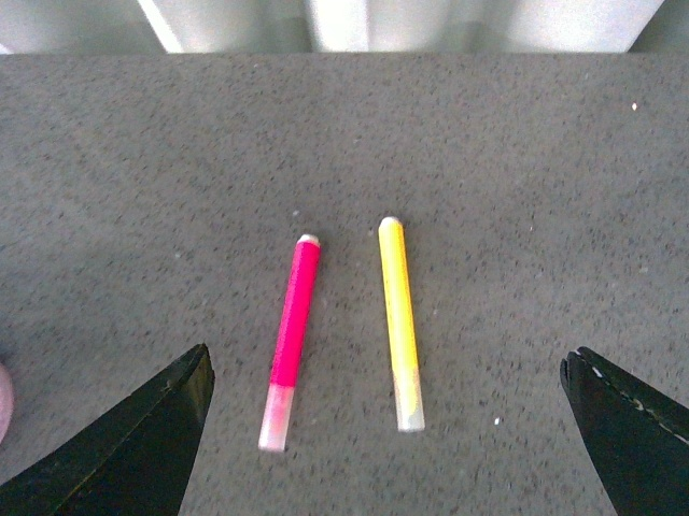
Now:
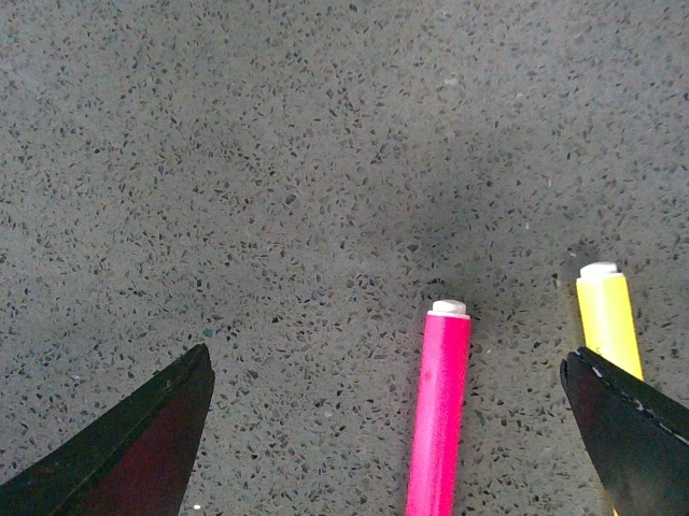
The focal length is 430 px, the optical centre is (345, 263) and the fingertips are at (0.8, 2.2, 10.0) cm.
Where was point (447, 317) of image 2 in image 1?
[304, 241]
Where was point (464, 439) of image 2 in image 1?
[314, 313]
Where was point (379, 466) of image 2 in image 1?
[265, 328]
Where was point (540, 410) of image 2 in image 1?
[357, 298]
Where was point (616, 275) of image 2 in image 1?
[397, 225]
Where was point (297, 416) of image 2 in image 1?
[222, 301]
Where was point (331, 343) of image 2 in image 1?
[245, 262]
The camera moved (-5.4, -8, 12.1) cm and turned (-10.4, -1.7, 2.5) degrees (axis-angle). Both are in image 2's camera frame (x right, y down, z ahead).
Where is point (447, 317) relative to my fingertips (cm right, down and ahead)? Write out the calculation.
Match in image 1: (304, 241)
Lens distortion: small
With the camera's turn undone = (304, 241) rotated by (10.4, 1.7, -2.5) degrees = (313, 163)
Shift in y = 163 - 317 = -154 px
Pixels from centre = 163 - 263 = -100 px
Depth = (focal length × move down - pixels from centre × move ahead) / shift = (430 × (-8) - (-100) × 12.1) / (-154) = (-3440 - (-1210)) / (-154) = -2230 / (-154) = 14.5 cm
Right of the camera = (x - centre x) × depth / focal length = (447 - 345) × 14.5 / 430 = 3.4 cm
Down from the camera = (y - centre y) × depth / focal length = (317 - 263) × 14.5 / 430 = 1.8 cm
From the fingertips = (right, down, depth) - fingertips = (3.4, 1.8, 14.5) - (0.8, 2.2, 10.0) = (2.6, -0.4, 4.5) cm
Would the fingertips close on that exact spot? no
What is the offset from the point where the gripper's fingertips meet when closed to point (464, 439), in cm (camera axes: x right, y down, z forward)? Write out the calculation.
Match in image 1: (314, 313)
Lens distortion: small
With the camera's turn undone = (314, 313) rotated by (10.4, 1.7, -2.5) degrees = (327, 236)
Shift in y = 236 - 439 = -203 px
Pixels from centre = 236 - 263 = -27 px
Depth = (focal length × move down - pixels from centre × move ahead) / shift = (430 × (-8) - (-27) × 12.1) / (-203) = (-3440 - (-326.7)) / (-203) = -3113.3 / (-203) = 15.3 cm
Right of the camera = (x - centre x) × depth / focal length = (464 - 345) × 15.3 / 430 = 4.2 cm
Down from the camera = (y - centre y) × depth / focal length = (439 - 263) × 15.3 / 430 = 6.3 cm
From the fingertips = (right, down, depth) - fingertips = (4.2, 6.3, 15.3) - (0.8, 2.2, 10.0) = (3.4, 4.1, 5.3) cm
Would the fingertips close on that exact spot? no
